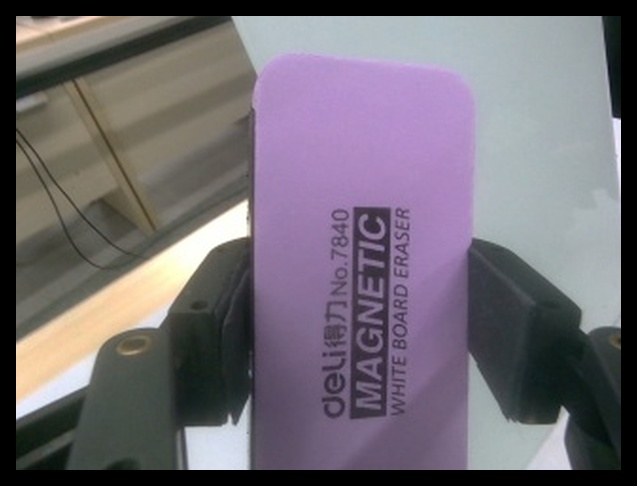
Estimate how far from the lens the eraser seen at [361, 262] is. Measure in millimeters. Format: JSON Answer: {"answer_mm": 81}
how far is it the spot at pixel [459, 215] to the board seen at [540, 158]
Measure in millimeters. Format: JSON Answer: {"answer_mm": 164}
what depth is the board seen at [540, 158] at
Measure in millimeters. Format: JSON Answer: {"answer_mm": 218}
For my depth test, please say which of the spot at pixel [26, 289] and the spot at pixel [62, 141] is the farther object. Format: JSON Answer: {"answer": "spot at pixel [26, 289]"}
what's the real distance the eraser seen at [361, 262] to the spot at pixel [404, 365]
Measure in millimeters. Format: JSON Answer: {"answer_mm": 22}
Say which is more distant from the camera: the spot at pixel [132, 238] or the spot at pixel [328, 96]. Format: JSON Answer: {"answer": "spot at pixel [132, 238]"}
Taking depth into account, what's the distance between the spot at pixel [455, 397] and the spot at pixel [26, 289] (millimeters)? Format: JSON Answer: {"answer_mm": 1816}
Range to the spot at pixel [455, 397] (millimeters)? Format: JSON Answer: {"answer_mm": 83}
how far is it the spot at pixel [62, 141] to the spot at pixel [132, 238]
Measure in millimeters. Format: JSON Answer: {"answer_mm": 499}
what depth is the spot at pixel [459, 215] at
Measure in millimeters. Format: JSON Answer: {"answer_mm": 86}
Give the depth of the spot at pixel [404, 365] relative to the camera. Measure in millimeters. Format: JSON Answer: {"answer_mm": 81}
